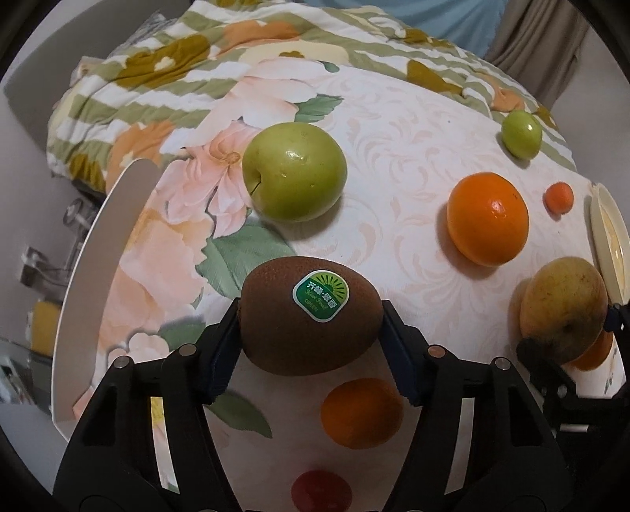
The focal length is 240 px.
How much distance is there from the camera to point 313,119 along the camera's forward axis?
0.176 meters

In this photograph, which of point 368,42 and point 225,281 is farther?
point 368,42

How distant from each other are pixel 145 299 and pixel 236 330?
0.256ft

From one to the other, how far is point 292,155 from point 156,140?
0.499 metres

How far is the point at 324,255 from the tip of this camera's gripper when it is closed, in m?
0.028

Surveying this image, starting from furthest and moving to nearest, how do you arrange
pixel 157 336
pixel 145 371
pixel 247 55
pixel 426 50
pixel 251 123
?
pixel 426 50
pixel 247 55
pixel 251 123
pixel 157 336
pixel 145 371

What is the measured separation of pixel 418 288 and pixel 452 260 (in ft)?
0.107

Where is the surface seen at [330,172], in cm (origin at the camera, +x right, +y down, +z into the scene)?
(0.8, -3.3, 11.1)

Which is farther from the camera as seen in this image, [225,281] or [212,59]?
[212,59]

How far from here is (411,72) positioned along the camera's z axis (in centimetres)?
47.4

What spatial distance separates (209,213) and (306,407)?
0.415ft

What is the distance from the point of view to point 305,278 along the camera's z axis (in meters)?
0.089

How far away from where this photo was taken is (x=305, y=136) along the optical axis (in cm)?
10.8

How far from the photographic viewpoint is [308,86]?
0.195 m

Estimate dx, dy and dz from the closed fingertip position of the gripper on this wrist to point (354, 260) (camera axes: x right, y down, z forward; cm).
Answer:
(2.4, -2.4, 0.4)

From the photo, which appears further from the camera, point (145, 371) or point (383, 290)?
point (383, 290)

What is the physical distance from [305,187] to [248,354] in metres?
0.077

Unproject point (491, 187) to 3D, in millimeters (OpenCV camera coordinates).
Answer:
(98, -29, 104)

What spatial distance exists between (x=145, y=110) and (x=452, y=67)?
0.960 m

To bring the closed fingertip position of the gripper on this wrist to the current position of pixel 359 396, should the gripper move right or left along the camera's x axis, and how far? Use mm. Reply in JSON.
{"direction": "right", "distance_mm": 19}

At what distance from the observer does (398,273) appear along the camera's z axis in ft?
0.433

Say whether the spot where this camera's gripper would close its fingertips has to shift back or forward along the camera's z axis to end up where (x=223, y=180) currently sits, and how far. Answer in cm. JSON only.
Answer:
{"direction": "forward", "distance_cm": 2.1}

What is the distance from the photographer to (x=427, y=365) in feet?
0.215

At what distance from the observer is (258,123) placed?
173mm

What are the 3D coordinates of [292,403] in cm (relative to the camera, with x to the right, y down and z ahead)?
(-1.1, 8.3, 10.4)

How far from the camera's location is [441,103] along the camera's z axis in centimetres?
20.0

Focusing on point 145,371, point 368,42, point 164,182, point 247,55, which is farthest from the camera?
point 368,42
